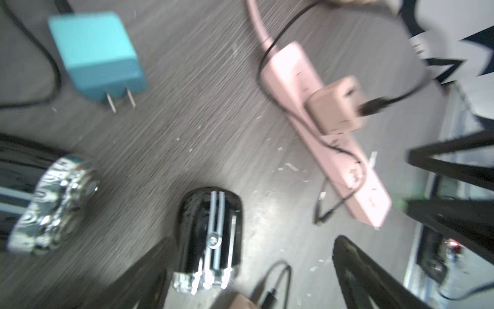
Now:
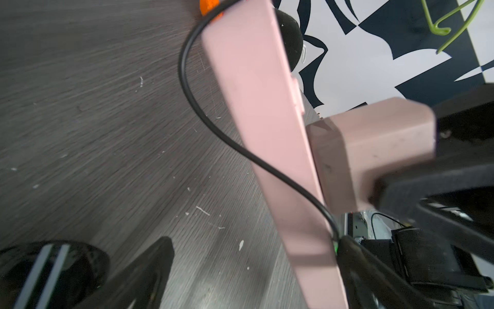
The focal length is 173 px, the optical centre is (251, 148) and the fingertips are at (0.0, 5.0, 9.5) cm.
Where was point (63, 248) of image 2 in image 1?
[221, 193]
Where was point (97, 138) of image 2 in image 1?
[215, 111]
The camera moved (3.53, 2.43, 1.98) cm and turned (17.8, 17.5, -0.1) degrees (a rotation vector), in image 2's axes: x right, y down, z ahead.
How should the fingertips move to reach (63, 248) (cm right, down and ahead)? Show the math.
In image 1: (221, 193)
Lens distortion: small
Corrected for the turn = (221, 193) rotated by (-17.8, -17.5, 0.1) degrees = (151, 268)
Disparity in x = 151 - 63 = 88 px
Pixels from centre = 151 - 251 = -100 px
Depth = (focal length × move right - pixels from centre × move ahead) / disparity = (173 × 3.53 - (-100) × 1.98) / 88 = (610.69 - (-198)) / 88 = 808.69 / 88 = 9.2 cm
Right of the camera ≈ -10.0 cm
Down from the camera ≈ 5.0 cm
From the fingertips = (right, down, depth) - fingertips = (-10.0, 5.0, 9.2) - (0.0, 5.0, 9.5) = (-10.0, 0.0, -0.3) cm
Is that point where the fingertips would close? no
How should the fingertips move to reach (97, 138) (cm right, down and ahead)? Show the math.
In image 1: (215, 111)
Lens distortion: small
Corrected for the turn = (215, 111) rotated by (-17.8, -17.5, 0.1) degrees = (155, 165)
Disparity in x = 155 - 97 = 58 px
Pixels from centre = 155 - 251 = -96 px
Depth = (focal length × move right - pixels from centre × move ahead) / disparity = (173 × 3.53 - (-96) × 1.98) / 58 = (610.69 - (-190.08)) / 58 = 800.77 / 58 = 13.8 cm
Right of the camera = (x - centre x) × depth / focal length = (97 - 251) × 13.8 / 173 = -12.3 cm
Down from the camera = (y - centre y) × depth / focal length = (138 - 148) × 13.8 / 173 = -0.8 cm
From the fingertips = (right, down, depth) - fingertips = (-12.3, -0.8, 13.8) - (0.0, 5.0, 9.5) = (-12.3, -5.8, 4.3) cm
Is that point where the fingertips would close? no
